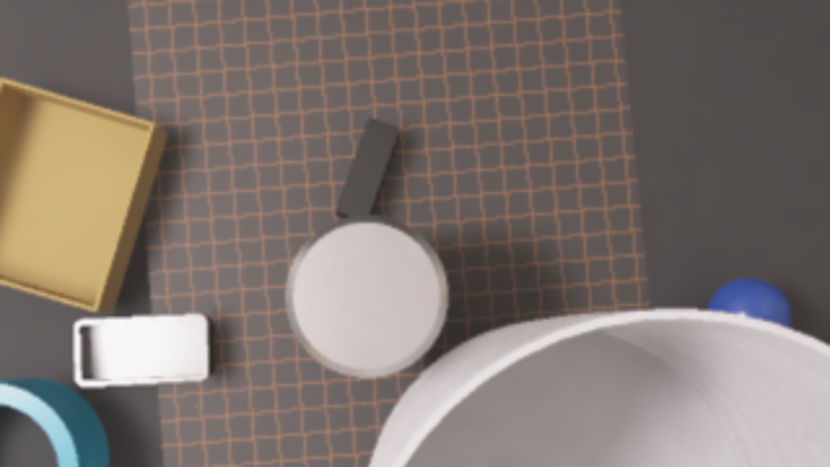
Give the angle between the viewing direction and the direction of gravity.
around 6 degrees
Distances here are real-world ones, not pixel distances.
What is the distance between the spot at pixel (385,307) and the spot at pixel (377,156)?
around 0.127 m
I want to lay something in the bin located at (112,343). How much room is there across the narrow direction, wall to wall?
around 0.032 m
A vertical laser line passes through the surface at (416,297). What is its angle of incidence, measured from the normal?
around 0 degrees
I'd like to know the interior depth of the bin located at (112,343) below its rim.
around 0.018 m
